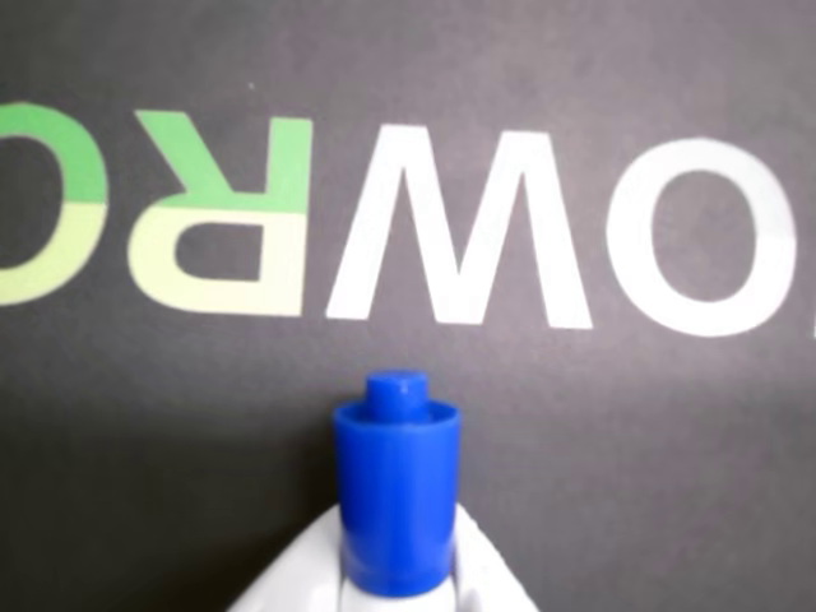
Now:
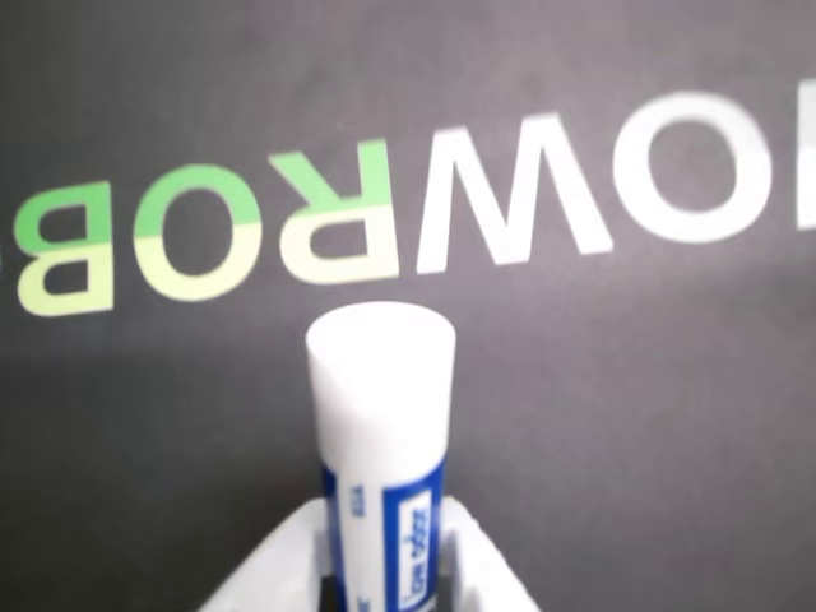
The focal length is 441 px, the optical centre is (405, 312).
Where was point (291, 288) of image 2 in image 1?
[134, 311]
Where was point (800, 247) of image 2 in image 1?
[811, 368]
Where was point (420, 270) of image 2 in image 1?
[331, 314]
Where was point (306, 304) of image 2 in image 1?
[154, 337]
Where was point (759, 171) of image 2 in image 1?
[781, 259]
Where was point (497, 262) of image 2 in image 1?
[439, 319]
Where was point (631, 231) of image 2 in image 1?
[618, 307]
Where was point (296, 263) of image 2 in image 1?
[149, 274]
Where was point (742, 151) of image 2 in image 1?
[765, 229]
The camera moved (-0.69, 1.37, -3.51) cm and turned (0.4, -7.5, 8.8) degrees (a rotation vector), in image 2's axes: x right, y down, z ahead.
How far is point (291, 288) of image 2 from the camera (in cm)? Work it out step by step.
In image 1: (134, 311)
Lens distortion: small
Without the rotation = (134, 311) rotated by (-0.4, 7.5, -8.8) degrees = (211, 349)
Shift in x = 211 - 291 = -80 px
Pixels from centre = 211 - 405 = -194 px
Depth = (focal length * move right - pixels from centre * move ahead) / shift = (441 * (-0.69) - (-194) * (-3.51)) / (-80) = (-304.29 - 680.94) / (-80) = -985.23 / (-80) = 12.3 cm
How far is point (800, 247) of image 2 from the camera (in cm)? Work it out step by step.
In image 1: (811, 368)
Lens distortion: small
Without the rotation = (811, 368) rotated by (-0.4, 7.5, -8.8) degrees = (938, 303)
Shift in x = 938 - 800 = 138 px
Pixels from centre = 938 - 405 = 533 px
Depth = (focal length * move right - pixels from centre * move ahead) / shift = (441 * (-0.69) - 533 * (-3.51)) / 138 = (-304.29 - (-1870.83)) / 138 = 1566.54 / 138 = 11.4 cm
